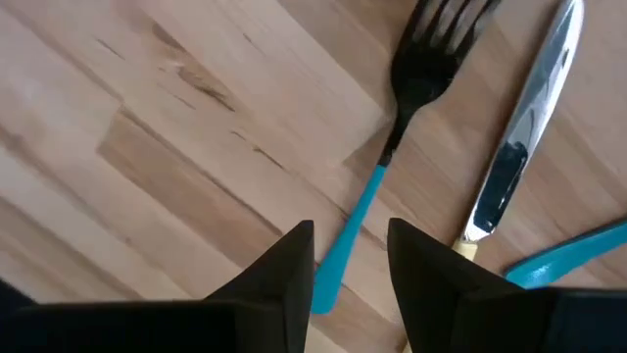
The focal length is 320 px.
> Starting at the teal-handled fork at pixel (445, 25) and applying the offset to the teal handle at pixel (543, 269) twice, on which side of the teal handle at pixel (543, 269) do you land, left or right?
right
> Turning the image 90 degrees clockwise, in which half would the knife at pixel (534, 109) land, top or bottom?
bottom
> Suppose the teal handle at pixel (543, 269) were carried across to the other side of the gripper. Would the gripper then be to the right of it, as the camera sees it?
yes
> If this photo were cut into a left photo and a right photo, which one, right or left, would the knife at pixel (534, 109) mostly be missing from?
left
